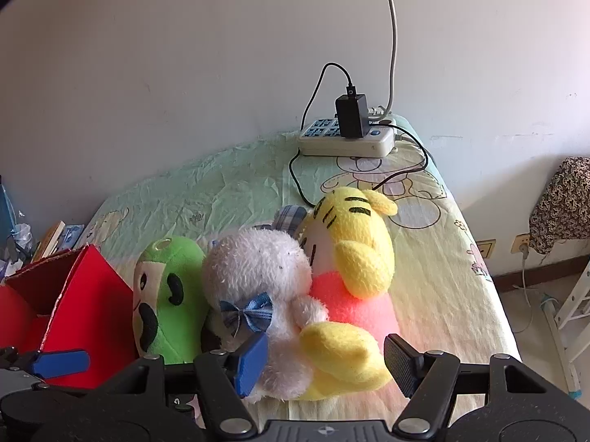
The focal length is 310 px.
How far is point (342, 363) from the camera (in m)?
0.16
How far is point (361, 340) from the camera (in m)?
0.16
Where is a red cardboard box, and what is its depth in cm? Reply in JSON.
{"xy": [69, 301], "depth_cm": 21.1}
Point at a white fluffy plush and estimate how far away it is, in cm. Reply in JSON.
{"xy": [250, 262], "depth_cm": 18.4}
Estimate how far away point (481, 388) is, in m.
0.08
